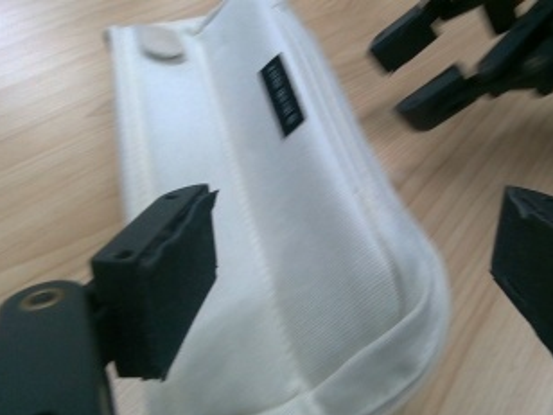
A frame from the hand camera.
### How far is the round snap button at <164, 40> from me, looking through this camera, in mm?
Approximately 226 millimetres.

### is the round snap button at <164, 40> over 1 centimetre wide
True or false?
True.

